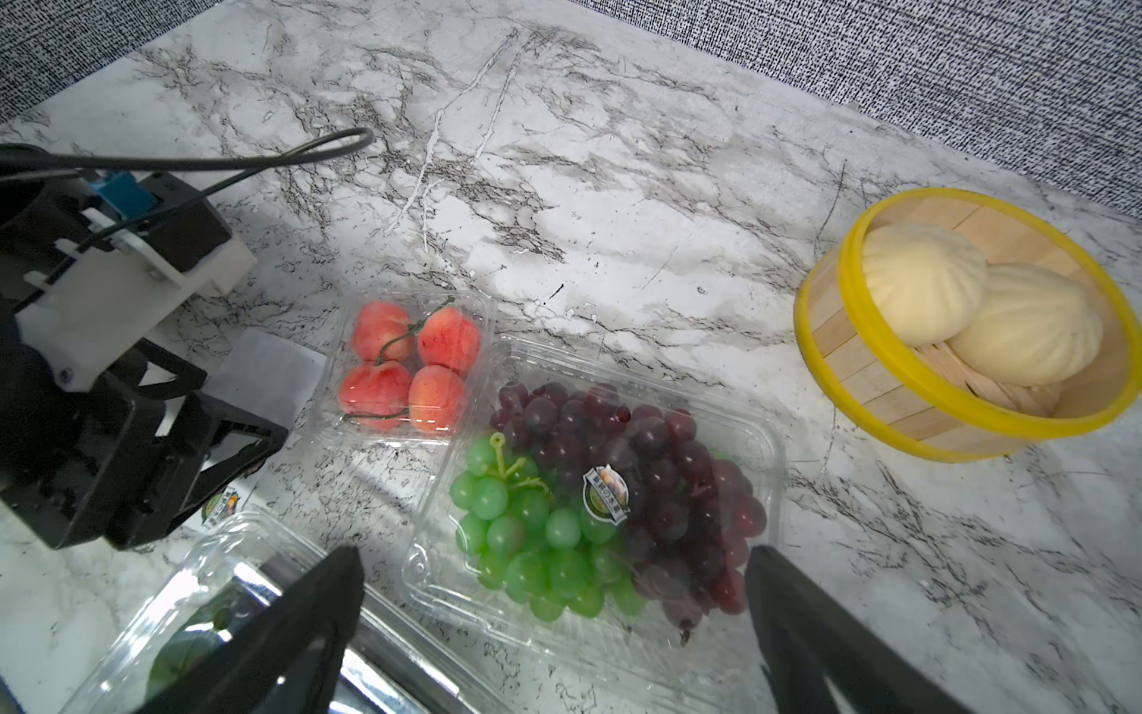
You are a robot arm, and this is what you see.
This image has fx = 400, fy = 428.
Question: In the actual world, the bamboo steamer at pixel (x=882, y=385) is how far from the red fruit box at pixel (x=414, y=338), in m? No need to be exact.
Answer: roughly 0.30 m

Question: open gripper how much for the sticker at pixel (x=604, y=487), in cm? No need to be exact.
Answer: roughly 2 cm

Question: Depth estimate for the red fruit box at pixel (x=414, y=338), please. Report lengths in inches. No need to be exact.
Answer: roughly 10 in

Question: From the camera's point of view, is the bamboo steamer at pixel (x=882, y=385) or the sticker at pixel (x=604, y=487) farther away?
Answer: the bamboo steamer

